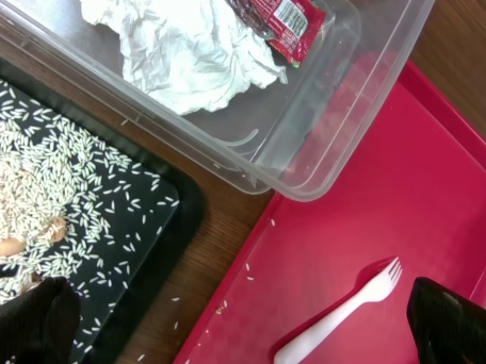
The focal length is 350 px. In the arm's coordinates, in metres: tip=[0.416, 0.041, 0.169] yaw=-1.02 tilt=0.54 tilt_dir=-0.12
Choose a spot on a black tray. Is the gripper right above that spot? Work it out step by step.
Black tray: pixel (168, 227)
Going straight down, the gripper lands at: (160, 207)
Gap right in the picture ≈ 0.007 m
Gap up in the picture ≈ -0.015 m
Picture right, in the arm's axes = (cos(yaw), sin(yaw)) = (cos(-1.02), sin(-1.02)) = (0.523, -0.852)
Picture up, in the arm's axes = (-sin(yaw), cos(yaw)) = (0.852, 0.523)
Move = gap right × picture right + gap up × picture up = 0.007 × (0.523, -0.852) + (-0.015) × (0.852, 0.523) = (-0.009, -0.014) m
Goal = tip + move = (0.416, 0.041) + (-0.009, -0.014) = (0.407, 0.027) m
Length of the move = √((-0.009)² + (-0.014)²) = 0.017 m
Lined up (within 0.02 m)? 0.017 < 0.02, so yes
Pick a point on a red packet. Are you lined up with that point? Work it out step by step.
Red packet: pixel (293, 17)
Going straight down, the gripper lands at: (160, 207)
Gap right in the picture ≈ 0.100 m
Gap up in the picture ≈ 0.150 m
Picture right, in the arm's axes = (cos(yaw), sin(yaw)) = (cos(-1.02), sin(-1.02)) = (0.523, -0.852)
Picture up, in the arm's axes = (-sin(yaw), cos(yaw)) = (0.852, 0.523)
Move = gap right × picture right + gap up × picture up = 0.100 × (0.523, -0.852) + 0.150 × (0.852, 0.523) = (0.180, -0.007) m
Goal = tip + move = (0.416, 0.041) + (0.180, -0.007) = (0.596, 0.034) m
Length of the move = √(0.180² + (-0.007)²) = 0.180 m
Lined up (within 0.02 m)? 0.180 ≥ 0.02, so no
